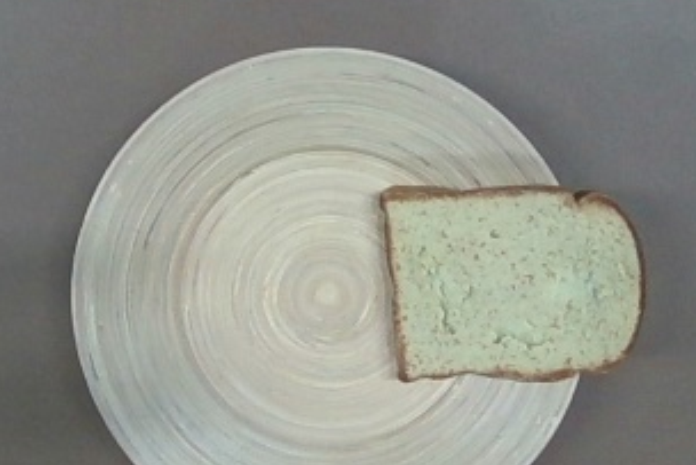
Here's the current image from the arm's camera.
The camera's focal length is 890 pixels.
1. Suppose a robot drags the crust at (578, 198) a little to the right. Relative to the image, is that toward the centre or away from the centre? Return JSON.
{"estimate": "away from the centre"}
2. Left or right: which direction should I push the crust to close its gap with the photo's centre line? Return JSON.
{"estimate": "left"}
